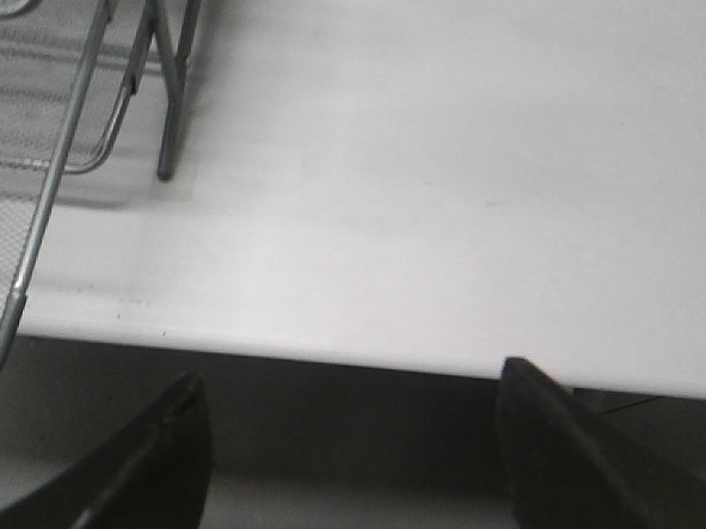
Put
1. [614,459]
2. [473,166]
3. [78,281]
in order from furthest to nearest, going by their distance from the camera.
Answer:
[473,166]
[78,281]
[614,459]

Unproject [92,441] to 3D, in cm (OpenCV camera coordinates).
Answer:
(-45.0, 30.5, 102.7)

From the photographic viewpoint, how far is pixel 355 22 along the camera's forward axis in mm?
491

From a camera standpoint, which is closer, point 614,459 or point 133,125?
point 614,459

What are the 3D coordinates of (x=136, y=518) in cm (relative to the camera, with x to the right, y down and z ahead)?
(-2.8, 3.3, 7.7)

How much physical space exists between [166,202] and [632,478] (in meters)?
0.389

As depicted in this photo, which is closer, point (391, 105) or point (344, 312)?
point (344, 312)

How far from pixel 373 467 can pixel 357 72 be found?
0.766 meters

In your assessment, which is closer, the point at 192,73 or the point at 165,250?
the point at 165,250

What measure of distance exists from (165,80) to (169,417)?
368 millimetres

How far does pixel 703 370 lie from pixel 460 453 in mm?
706

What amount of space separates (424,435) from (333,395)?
0.177 m

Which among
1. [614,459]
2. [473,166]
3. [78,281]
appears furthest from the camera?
[473,166]

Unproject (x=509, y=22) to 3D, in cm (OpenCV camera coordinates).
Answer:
(13.4, -20.8, 50.6)

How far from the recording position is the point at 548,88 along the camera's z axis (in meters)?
0.484

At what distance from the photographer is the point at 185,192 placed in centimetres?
42.1

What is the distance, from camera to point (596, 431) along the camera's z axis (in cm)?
8.5

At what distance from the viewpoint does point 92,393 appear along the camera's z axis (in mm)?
1053

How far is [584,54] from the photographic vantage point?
19.72 inches

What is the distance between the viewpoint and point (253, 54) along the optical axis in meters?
0.470

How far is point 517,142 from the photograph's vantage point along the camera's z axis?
46.3cm

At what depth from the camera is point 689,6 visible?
53.1 centimetres

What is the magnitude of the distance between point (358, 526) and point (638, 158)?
78.5cm
